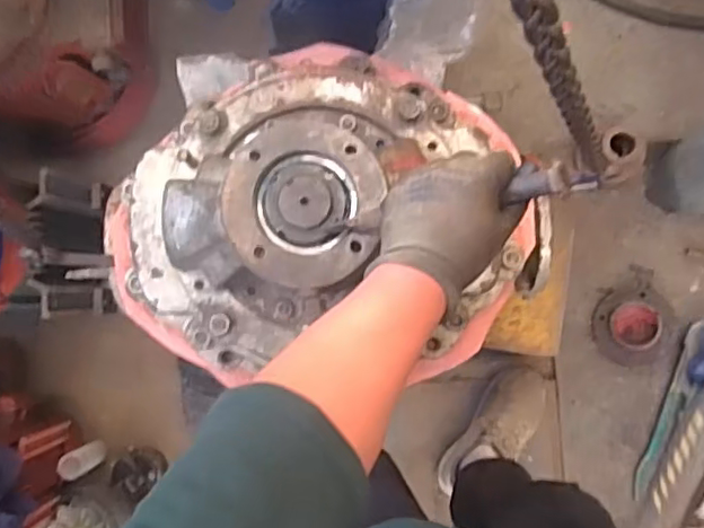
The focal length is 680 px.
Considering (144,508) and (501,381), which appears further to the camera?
(501,381)

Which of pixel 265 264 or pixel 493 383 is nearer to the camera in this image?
pixel 265 264

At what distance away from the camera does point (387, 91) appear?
76.9 cm

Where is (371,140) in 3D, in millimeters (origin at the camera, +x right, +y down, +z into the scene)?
(23, -142, 784)

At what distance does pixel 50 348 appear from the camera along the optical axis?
4.693ft

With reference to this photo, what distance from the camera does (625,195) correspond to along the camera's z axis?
4.479ft

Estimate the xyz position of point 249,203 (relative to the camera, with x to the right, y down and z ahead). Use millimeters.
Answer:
(-97, -57, 647)

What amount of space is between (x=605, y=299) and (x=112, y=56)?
101.3 cm

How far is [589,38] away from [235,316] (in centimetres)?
105.5

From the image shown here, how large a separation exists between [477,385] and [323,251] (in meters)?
0.81

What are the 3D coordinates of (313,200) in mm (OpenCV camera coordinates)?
(-37, -60, 645)

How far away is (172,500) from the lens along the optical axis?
0.34 m

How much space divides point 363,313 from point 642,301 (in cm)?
104.8

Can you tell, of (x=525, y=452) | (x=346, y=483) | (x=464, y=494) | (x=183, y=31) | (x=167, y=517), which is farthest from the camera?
(x=183, y=31)

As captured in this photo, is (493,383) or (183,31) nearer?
(493,383)

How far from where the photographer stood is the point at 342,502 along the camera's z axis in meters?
0.39

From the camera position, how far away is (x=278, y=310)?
0.77 m

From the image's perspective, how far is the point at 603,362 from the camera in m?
1.35

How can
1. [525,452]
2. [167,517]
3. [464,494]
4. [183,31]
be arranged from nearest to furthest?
[167,517] → [464,494] → [525,452] → [183,31]

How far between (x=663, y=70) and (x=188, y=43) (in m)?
1.00

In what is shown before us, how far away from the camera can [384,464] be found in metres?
0.64

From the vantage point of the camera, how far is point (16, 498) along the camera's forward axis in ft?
3.99

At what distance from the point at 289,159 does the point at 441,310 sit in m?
0.24
